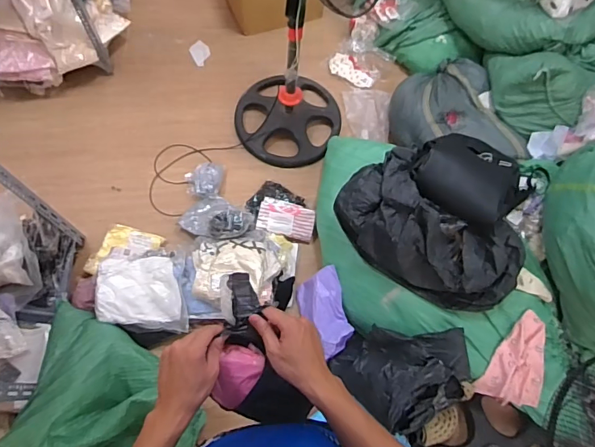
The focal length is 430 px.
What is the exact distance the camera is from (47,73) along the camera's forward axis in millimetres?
1841

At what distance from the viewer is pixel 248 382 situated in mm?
619

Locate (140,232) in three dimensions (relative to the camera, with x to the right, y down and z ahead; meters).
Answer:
(-0.624, 0.037, 1.719)

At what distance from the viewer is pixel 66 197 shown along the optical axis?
1.748 meters

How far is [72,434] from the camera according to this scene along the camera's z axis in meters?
1.263

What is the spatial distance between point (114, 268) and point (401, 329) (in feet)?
3.274

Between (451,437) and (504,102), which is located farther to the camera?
(504,102)

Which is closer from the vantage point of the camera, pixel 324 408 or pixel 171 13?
pixel 324 408

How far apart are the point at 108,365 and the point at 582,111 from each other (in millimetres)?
1828

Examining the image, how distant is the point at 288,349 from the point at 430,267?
858mm

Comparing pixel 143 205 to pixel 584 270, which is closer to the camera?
pixel 584 270

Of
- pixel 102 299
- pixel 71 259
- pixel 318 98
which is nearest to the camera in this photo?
pixel 102 299

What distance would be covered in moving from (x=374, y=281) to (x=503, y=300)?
414 mm

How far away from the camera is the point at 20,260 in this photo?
141.1 centimetres

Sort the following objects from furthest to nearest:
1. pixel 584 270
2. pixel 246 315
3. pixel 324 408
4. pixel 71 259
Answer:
pixel 71 259 > pixel 584 270 > pixel 246 315 > pixel 324 408

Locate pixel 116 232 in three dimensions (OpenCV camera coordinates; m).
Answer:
(-0.714, 0.037, 1.709)

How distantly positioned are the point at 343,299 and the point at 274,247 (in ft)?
1.056

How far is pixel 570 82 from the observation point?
1.539 m

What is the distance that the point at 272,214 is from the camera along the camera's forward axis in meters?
1.709

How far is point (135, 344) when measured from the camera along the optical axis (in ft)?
4.643

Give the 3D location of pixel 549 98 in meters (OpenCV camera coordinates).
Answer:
(0.925, -0.458, 1.589)

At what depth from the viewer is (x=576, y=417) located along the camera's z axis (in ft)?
4.726

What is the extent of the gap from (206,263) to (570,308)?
1202 millimetres
